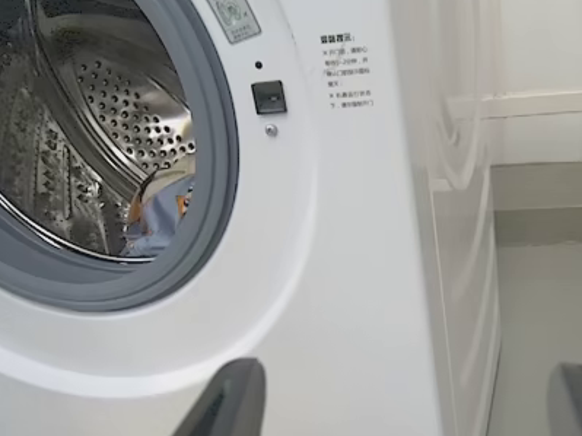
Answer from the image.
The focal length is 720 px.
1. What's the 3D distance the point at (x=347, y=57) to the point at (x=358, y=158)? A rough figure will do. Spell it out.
Sixty-three millimetres.
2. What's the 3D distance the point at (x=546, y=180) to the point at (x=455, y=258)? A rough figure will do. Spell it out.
Seven hundred twenty-one millimetres.
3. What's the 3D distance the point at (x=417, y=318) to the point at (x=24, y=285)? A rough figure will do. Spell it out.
Three hundred thirty-two millimetres.
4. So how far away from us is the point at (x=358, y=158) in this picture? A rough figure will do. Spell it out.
Four hundred fifty-five millimetres.
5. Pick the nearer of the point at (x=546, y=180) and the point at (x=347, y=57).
The point at (x=347, y=57).
